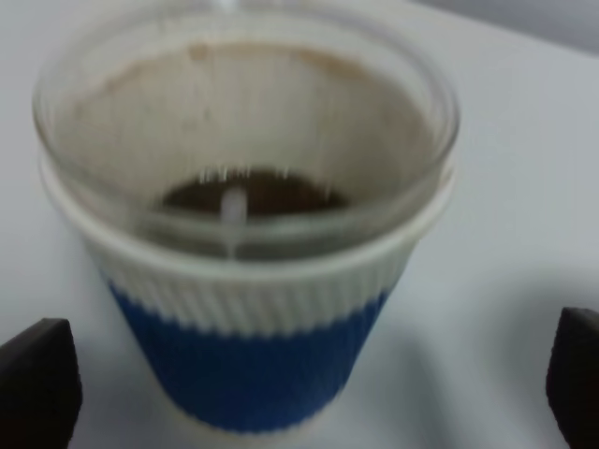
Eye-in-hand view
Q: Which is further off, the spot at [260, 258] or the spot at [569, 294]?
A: The spot at [569, 294]
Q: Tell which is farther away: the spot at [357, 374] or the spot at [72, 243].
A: The spot at [72, 243]
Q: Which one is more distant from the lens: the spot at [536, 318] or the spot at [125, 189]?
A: The spot at [536, 318]
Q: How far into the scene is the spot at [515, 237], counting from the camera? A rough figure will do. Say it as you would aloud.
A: Twenty-two centimetres
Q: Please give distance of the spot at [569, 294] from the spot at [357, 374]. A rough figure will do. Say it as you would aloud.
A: Nine centimetres
